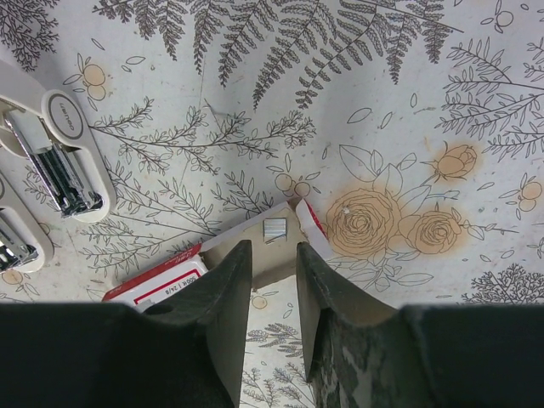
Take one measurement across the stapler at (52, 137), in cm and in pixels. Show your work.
Actual size ≈ 3.2 cm
Endpoints: (29, 158), (82, 113)
Size in pixels = √((82 − 29)² + (158 − 113)²) = 70 px
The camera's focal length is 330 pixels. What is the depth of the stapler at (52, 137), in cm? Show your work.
Distance from the camera = focal length × actual size ÷ size in pixels = 330 × 3.2 ÷ 70 = 15.1 cm
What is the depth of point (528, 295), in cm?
19.5
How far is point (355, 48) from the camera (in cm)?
15.1
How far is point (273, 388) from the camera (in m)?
0.227
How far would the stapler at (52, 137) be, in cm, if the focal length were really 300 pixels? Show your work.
Distance from the camera = focal length × actual size ÷ size in pixels = 300 × 3.2 ÷ 70 = 13.7 cm
